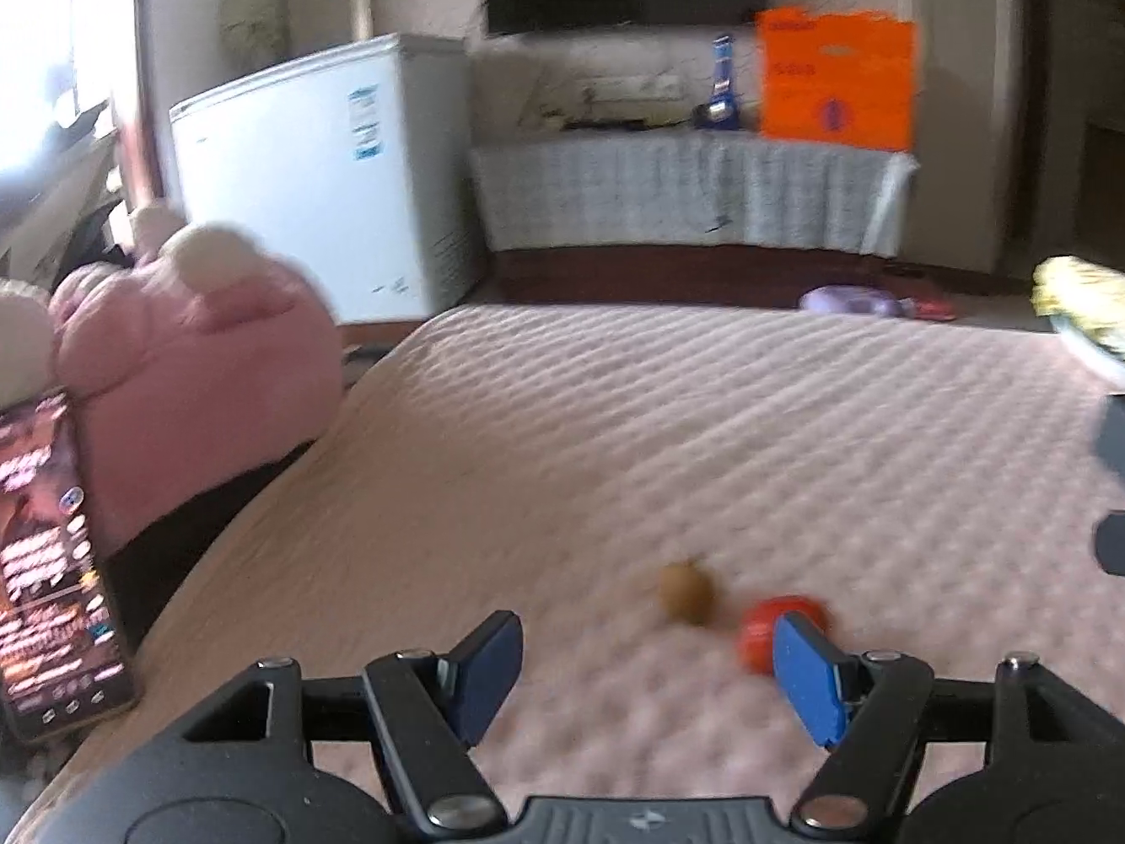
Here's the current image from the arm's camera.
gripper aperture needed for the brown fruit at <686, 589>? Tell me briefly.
23 millimeters, roughly.

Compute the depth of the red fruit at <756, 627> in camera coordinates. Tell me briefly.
Maybe 217 millimeters.

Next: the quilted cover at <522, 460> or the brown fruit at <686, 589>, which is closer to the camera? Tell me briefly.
the brown fruit

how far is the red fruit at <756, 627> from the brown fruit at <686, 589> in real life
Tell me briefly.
roughly 37 millimeters

